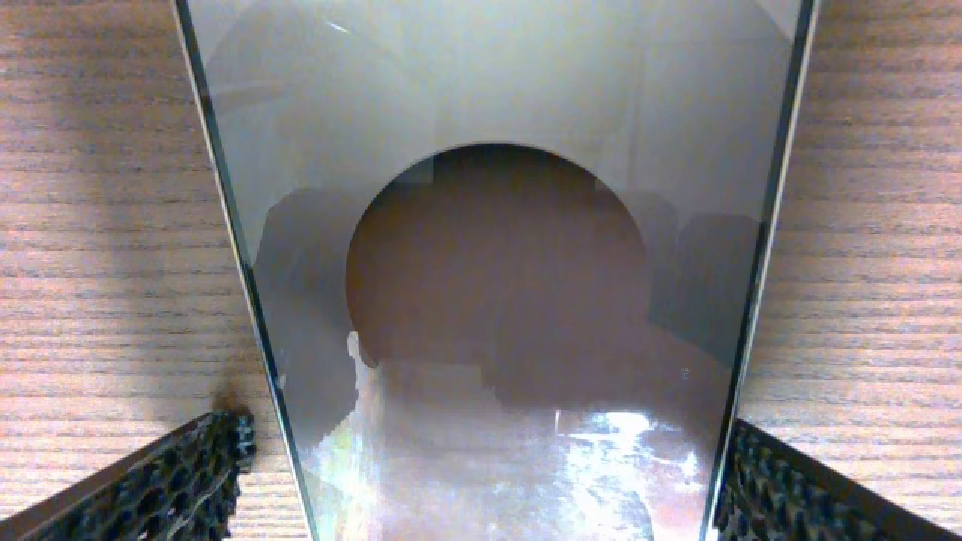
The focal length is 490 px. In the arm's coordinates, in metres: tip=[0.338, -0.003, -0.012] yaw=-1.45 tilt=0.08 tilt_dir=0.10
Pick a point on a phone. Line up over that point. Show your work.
Phone: pixel (499, 163)
Where the gripper would land: (480, 443)
Gap right in the picture: about 0.002 m
Gap up in the picture: about 0.055 m
Picture right, in the arm's axes = (cos(yaw), sin(yaw)) = (cos(-1.45), sin(-1.45)) = (0.121, -0.993)
Picture up, in the arm's axes = (-sin(yaw), cos(yaw)) = (0.993, 0.121)
Move = gap right * picture right + gap up * picture up = 0.002 * (0.121, -0.993) + 0.055 * (0.993, 0.121) = (0.055, 0.005) m
Goal = tip + move = (0.338, -0.003) + (0.055, 0.005) = (0.393, 0.002) m
Length of the move = sqrt(0.055^2 + 0.005^2) = 0.055 m
Lined up before moving (within 0.02 m)? 0.055 >= 0.02, so no
